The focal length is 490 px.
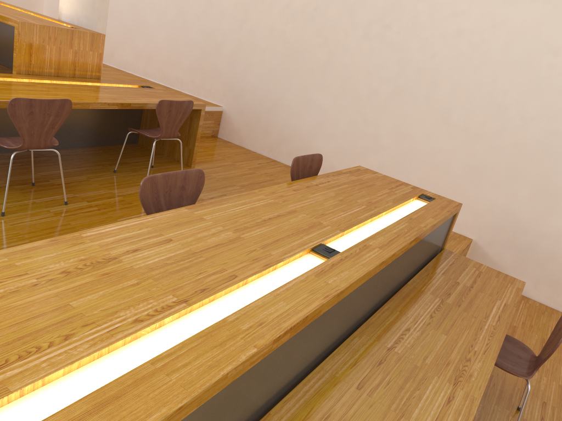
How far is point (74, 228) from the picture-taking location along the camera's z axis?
2.89 metres

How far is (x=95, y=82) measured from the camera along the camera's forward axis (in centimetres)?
408

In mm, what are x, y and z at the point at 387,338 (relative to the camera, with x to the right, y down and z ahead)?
(444, 533, 2023)

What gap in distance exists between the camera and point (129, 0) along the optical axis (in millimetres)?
6341

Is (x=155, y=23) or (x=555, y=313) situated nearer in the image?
(x=555, y=313)

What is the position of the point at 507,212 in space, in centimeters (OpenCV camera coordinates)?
(203, 2, 435)

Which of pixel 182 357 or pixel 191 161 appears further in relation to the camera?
pixel 191 161

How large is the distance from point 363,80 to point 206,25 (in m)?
2.12

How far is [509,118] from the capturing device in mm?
4216

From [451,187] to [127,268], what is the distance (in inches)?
148

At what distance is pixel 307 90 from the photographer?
520 centimetres

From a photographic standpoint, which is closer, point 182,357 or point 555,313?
point 182,357

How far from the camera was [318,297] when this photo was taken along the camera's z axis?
1.56 m

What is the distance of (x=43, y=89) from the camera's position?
3377 millimetres

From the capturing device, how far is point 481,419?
2638 millimetres

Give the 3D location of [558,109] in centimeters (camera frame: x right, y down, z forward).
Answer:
(229, -83, 401)

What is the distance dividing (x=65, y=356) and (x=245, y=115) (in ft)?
15.9

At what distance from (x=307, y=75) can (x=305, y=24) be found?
20.5 inches

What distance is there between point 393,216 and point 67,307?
1.84 meters

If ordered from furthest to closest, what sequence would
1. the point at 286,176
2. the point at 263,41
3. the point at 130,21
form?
the point at 130,21
the point at 263,41
the point at 286,176

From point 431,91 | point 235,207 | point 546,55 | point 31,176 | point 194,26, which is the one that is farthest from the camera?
point 194,26

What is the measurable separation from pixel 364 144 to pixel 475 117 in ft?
3.57

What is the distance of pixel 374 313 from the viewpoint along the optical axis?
2.19 m
